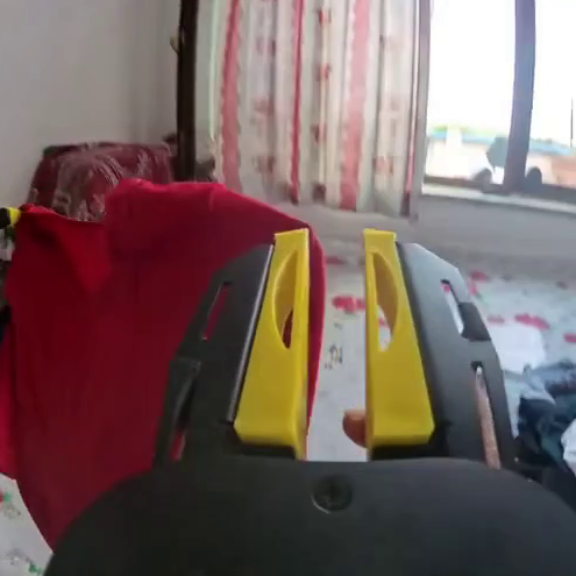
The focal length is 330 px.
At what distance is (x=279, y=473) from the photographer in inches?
2.07

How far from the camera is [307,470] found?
2.06 inches

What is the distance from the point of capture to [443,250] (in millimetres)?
1831

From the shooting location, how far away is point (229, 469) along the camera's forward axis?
0.053 meters
